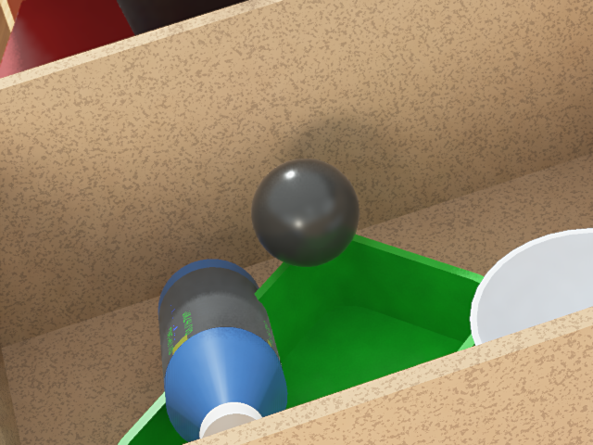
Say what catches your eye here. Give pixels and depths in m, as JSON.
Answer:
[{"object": "bottle", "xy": [217, 350], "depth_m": 0.790}]

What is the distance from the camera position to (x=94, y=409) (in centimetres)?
92.3

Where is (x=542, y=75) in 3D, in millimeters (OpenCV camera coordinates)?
(139, -83, 962)

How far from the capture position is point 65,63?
0.879 meters

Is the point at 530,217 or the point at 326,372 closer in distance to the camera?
the point at 326,372

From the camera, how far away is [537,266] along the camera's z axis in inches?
33.25

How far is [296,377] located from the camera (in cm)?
90.8

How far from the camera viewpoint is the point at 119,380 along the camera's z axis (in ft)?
3.071

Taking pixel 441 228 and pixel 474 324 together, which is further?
pixel 441 228

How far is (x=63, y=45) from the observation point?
1.207 m

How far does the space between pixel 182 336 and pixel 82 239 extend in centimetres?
14.5

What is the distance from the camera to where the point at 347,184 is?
34.50 inches

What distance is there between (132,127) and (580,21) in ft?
0.839

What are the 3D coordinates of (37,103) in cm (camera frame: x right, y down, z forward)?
(-13.5, -6.2, 88.3)

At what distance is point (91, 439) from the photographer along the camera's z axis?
906mm

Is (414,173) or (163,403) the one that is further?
(414,173)

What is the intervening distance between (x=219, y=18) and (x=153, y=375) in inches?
7.89

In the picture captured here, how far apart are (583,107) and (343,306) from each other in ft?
0.606
